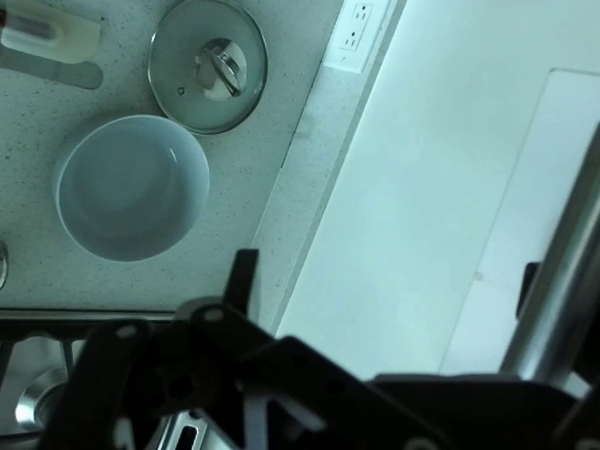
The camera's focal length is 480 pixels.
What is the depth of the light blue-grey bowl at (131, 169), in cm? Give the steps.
True size ≈ 17.3 cm
Edges: (58, 212), (207, 164)
Size in pixels = √((207 − 58)² + (212 − 164)²) = 157 px
Depth = focal length × true size / size in pixels = 480 × 17.3 / 157 = 52.9 cm
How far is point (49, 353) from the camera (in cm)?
62.2
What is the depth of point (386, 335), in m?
0.60
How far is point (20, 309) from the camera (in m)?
0.57
